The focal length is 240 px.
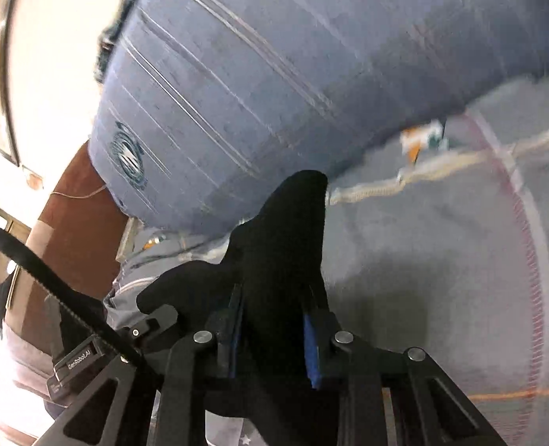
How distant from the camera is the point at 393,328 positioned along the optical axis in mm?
164

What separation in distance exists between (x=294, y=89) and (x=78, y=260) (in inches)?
31.04

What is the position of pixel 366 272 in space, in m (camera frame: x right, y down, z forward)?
(0.088, 0.047, 0.217)

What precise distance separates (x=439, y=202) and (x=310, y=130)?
0.640ft

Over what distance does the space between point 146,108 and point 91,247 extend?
537mm

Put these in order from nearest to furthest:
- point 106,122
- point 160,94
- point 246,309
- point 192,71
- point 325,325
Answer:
point 325,325, point 246,309, point 192,71, point 160,94, point 106,122

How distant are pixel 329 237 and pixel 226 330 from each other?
21.7cm

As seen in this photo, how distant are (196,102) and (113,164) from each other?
360 millimetres

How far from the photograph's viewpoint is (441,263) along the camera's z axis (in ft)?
0.524

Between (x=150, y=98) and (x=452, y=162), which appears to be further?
(x=150, y=98)

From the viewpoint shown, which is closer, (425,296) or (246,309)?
(246,309)

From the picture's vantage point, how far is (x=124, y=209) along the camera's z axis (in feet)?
2.171

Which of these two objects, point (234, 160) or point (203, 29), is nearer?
point (203, 29)

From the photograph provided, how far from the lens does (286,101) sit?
291 mm

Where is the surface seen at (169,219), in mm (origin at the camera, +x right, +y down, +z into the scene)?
(-264, -10, 571)

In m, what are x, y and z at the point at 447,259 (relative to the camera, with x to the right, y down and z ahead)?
(0.139, 0.028, 0.156)

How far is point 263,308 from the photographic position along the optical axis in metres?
0.111

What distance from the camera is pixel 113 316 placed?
477 mm

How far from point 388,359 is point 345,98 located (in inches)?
11.16

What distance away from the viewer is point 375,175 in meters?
0.274

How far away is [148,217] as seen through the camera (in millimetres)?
604

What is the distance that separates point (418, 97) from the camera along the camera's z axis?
0.228 meters

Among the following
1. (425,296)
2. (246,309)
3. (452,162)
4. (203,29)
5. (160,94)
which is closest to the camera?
(246,309)
